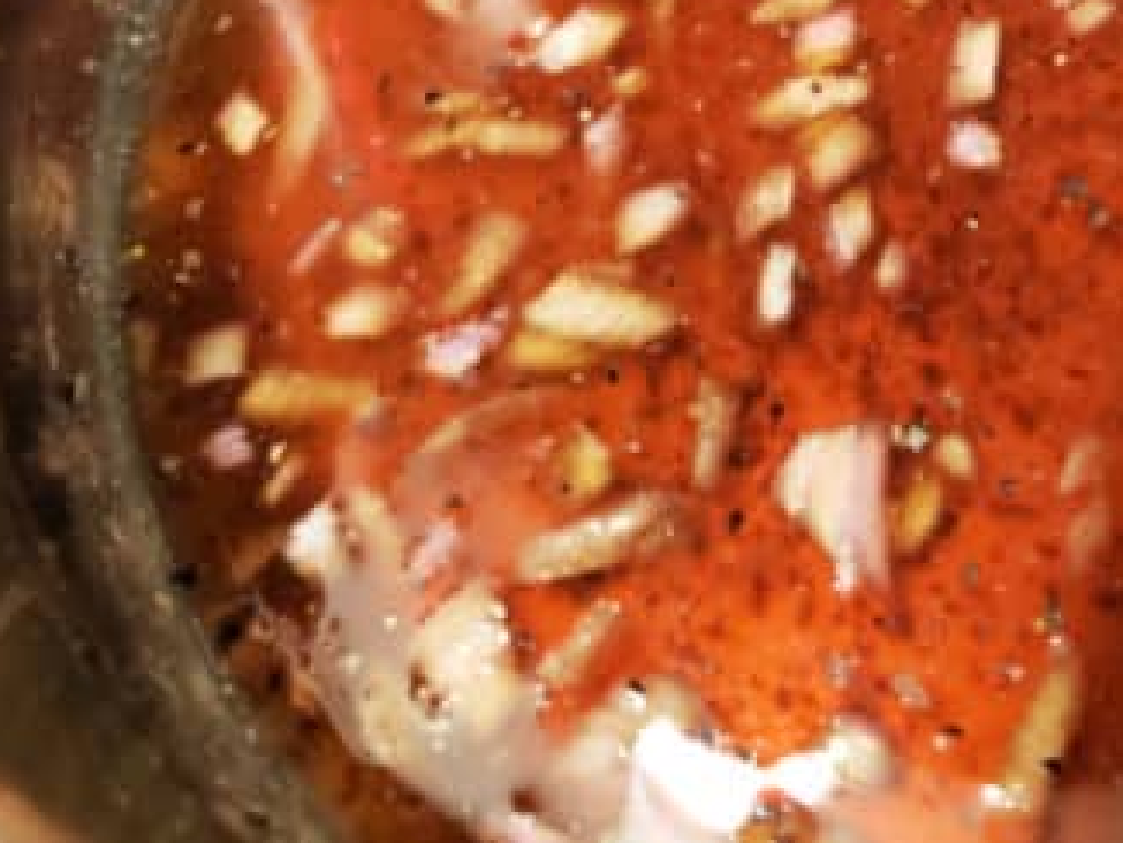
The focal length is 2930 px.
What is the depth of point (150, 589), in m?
0.261
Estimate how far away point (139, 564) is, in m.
0.262
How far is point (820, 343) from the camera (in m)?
0.261
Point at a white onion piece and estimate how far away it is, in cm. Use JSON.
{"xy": [841, 499], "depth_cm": 25.3}
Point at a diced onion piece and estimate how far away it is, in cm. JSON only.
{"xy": [596, 540], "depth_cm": 25.3}
